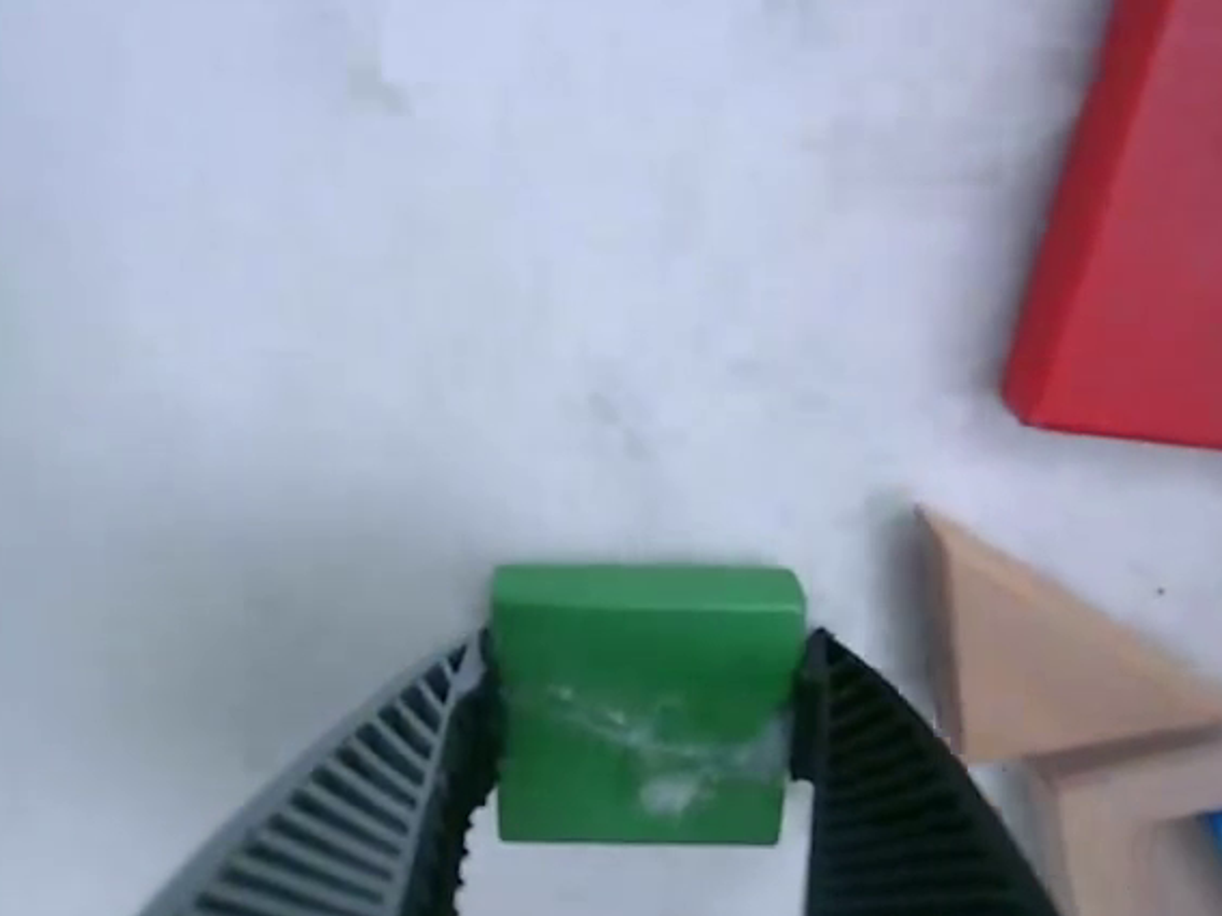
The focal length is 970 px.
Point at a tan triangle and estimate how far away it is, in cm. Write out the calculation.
Location: (1020, 658)
Opposite edges: (981, 762), (1079, 599)
Apparent size = √((1079 − 981)² + (762 − 599)²) = 190 px
Actual size ≈ 2.2 cm
Distance from the camera = focal length × actual size / apparent size = 970 × 2.2 / 190 = 11.2 cm
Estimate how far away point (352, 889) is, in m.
0.09
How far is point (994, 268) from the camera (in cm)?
10.0
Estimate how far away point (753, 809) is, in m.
0.12
